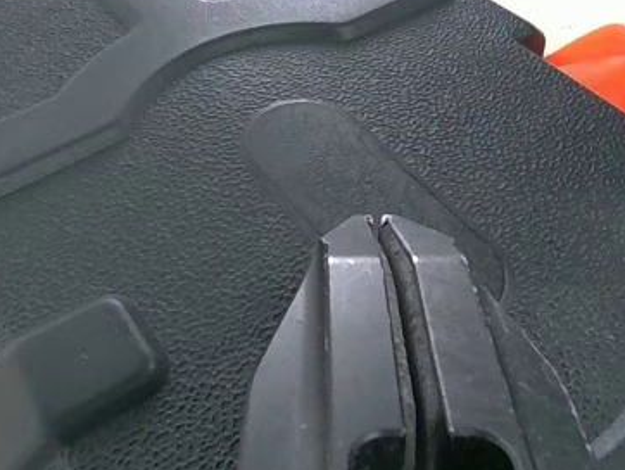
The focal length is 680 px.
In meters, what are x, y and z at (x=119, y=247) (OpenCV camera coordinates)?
(-0.034, 0.002, 0.122)

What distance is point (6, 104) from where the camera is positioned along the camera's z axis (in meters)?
0.148

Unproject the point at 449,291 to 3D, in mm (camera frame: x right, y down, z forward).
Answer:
(15, 6, 73)

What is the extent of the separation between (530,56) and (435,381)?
113 millimetres

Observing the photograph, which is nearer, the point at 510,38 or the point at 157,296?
the point at 157,296

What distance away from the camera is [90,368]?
0.347 feet

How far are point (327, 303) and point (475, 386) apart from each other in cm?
1.7

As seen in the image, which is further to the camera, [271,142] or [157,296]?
[271,142]

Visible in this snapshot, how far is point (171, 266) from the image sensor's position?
118 millimetres

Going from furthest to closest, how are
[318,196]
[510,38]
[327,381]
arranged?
[510,38], [318,196], [327,381]

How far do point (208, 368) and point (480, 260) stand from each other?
49 mm

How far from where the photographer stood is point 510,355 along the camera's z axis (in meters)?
0.067

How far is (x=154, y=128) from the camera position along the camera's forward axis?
142mm

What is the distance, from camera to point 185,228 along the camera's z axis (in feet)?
0.405

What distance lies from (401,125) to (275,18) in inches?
1.77

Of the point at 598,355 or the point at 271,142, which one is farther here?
the point at 271,142

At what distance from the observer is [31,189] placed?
0.133 metres

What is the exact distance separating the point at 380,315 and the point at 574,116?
92 mm

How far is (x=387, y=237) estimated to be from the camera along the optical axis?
9.0 centimetres

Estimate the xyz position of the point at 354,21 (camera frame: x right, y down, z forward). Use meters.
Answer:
(0.010, -0.051, 0.161)

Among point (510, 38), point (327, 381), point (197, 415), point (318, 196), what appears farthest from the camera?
point (510, 38)

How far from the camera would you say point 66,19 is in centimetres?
16.6
